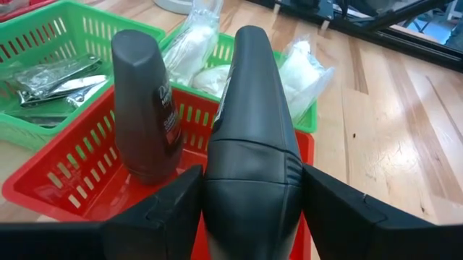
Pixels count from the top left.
Using the green tray at (x=68, y=29) as the baseline, is the dark bottle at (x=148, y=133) closer to the camera or farther from it?
Closer
What lateral direction should the gripper take to approach the green tray at (x=68, y=29)?
Left
Horizontally in the photo, is the path from the dark bottle to the green tray at (x=68, y=29) to the right or to the left?
Left
